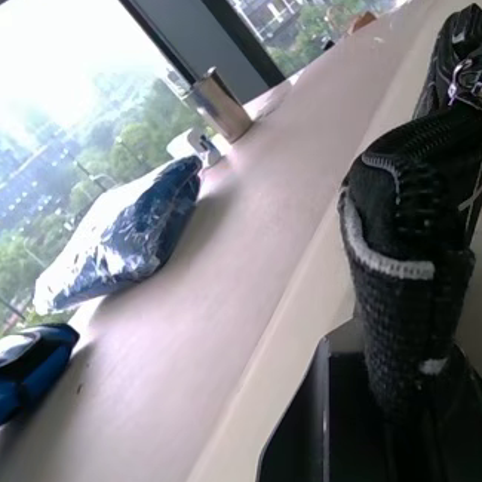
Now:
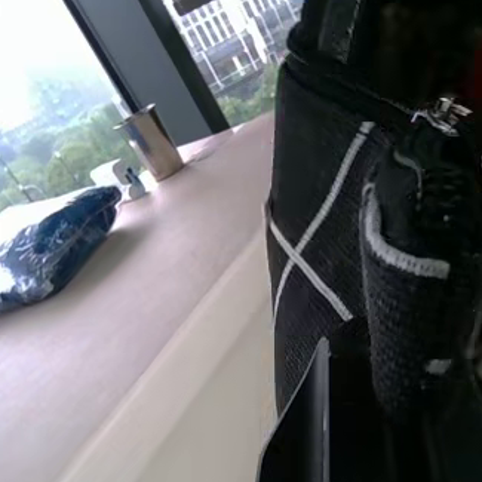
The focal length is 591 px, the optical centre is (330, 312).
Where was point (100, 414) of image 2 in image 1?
[238, 366]
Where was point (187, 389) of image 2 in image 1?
[317, 330]
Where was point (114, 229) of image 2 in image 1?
[201, 197]
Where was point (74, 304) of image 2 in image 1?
[182, 274]
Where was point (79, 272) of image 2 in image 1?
[178, 243]
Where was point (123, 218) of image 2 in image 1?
[207, 185]
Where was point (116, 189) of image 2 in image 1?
[196, 157]
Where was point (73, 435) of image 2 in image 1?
[218, 388]
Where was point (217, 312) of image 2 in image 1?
[326, 255]
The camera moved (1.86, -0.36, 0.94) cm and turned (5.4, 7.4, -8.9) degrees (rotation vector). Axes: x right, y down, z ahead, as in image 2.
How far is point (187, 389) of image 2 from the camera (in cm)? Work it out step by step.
Same point in image 1: (317, 330)
Lens distortion: small
Corrected for the turn = (317, 330) rotated by (-5.4, -7.4, 8.9) degrees = (233, 378)
Disparity in x = 233 - 187 = 46 px
Pixels from centre = 233 - 330 = -97 px
Depth = (focal length * move right - pixels from centre * move ahead) / disparity = (591 * 1.86 - (-97) * 0.94) / 46 = (1099.26 - (-91.18)) / 46 = 1190.44 / 46 = 25.9 cm
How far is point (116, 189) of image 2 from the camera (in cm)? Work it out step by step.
Same point in image 1: (196, 157)
Lens distortion: small
Corrected for the turn = (196, 157) rotated by (-5.4, -7.4, 8.9) degrees = (139, 186)
Disparity in x = 139 - 116 = 23 px
Pixels from centre = 139 - 330 = -191 px
Depth = (focal length * move right - pixels from centre * move ahead) / disparity = (591 * 1.86 - (-191) * 0.94) / 23 = (1099.26 - (-179.54)) / 23 = 1278.8 / 23 = 55.6 cm
